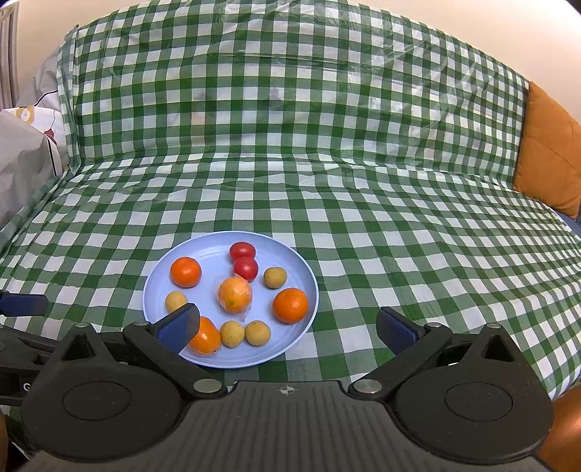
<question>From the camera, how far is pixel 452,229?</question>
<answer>Pixel 452,229 sits about 0.476 meters away.</answer>
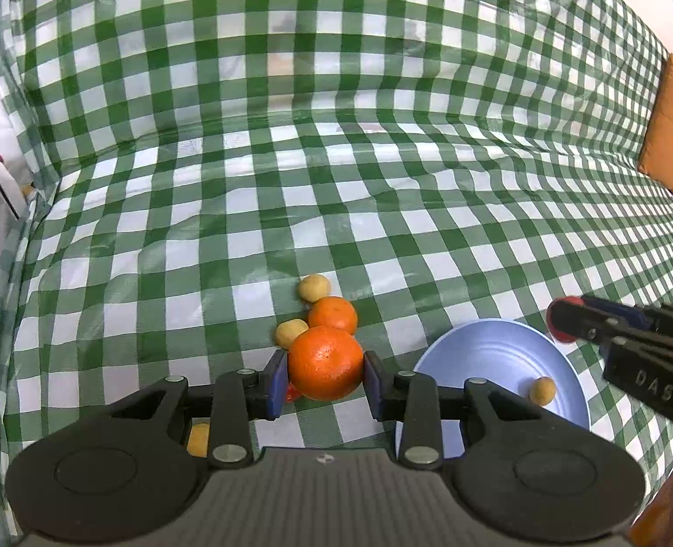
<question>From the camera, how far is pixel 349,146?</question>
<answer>Pixel 349,146 sits about 0.391 meters away.</answer>
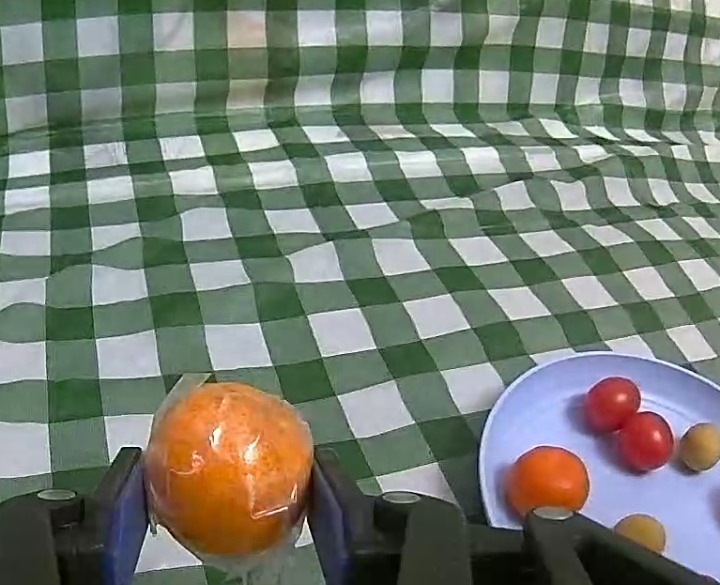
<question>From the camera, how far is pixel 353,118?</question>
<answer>Pixel 353,118 sits about 0.617 meters away.</answer>
